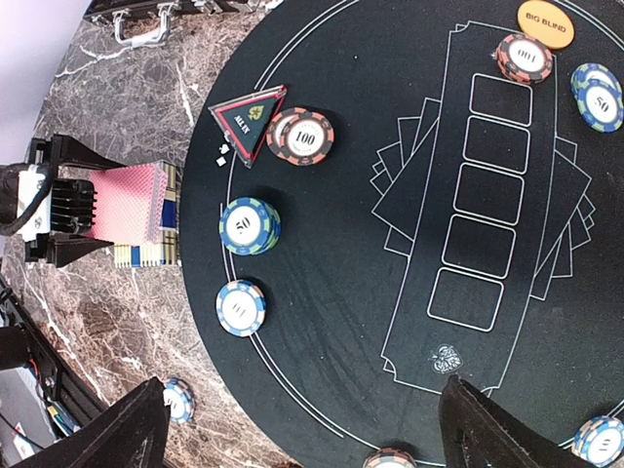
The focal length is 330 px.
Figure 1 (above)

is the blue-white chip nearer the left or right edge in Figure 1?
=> left
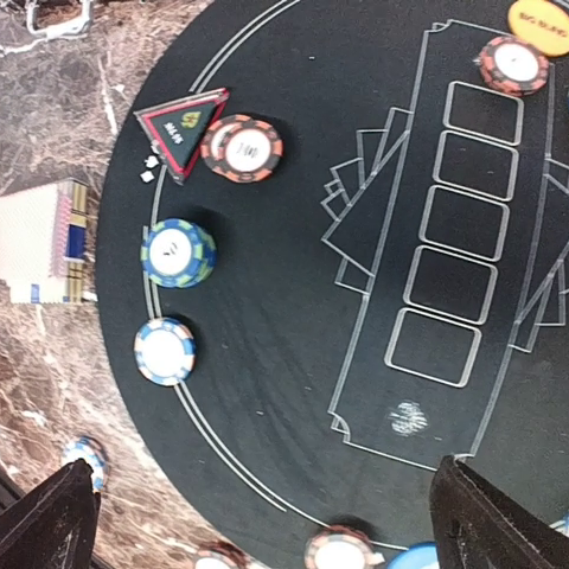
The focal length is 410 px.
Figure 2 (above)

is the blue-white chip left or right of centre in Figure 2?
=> left
